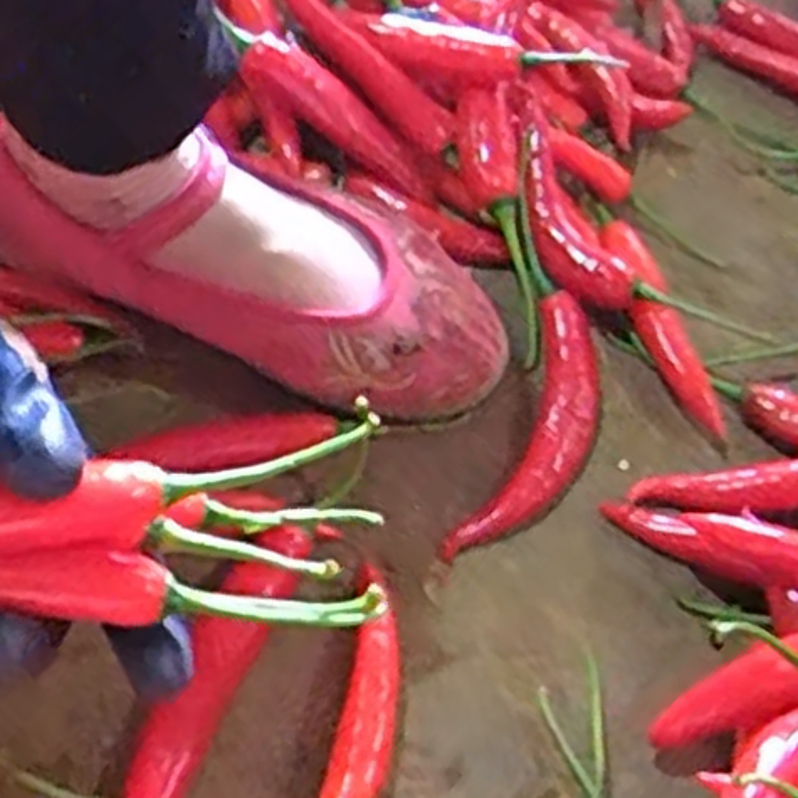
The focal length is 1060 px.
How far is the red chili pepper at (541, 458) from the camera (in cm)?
42.7
